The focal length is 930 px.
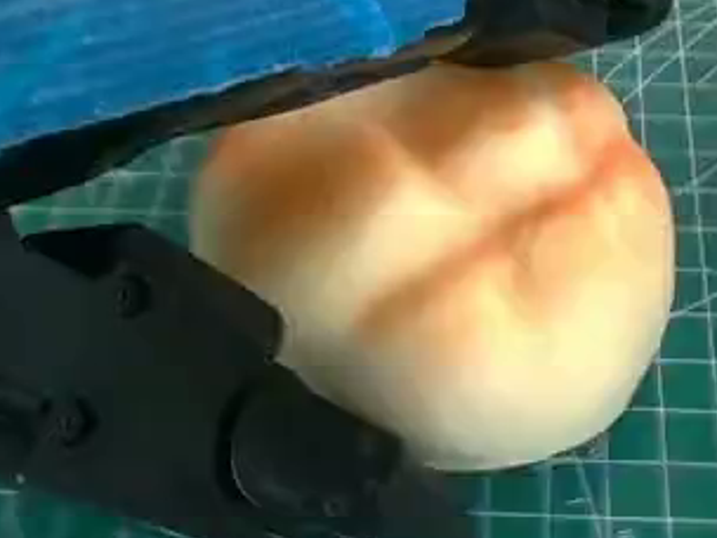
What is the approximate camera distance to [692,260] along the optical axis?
17.5 cm

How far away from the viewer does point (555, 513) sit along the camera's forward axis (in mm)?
149

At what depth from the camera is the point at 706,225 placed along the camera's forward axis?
18.0 cm

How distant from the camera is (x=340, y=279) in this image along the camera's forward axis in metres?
0.13

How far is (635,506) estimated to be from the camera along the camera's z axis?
0.15 meters

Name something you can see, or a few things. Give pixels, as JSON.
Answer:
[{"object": "round golden bread roll", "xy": [446, 277]}]

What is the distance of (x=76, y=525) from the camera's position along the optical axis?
0.519ft

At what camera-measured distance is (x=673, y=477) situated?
0.15 metres
